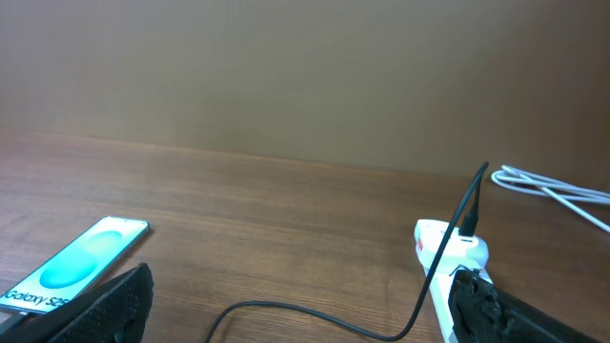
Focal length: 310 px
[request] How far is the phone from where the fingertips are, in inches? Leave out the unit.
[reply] 13
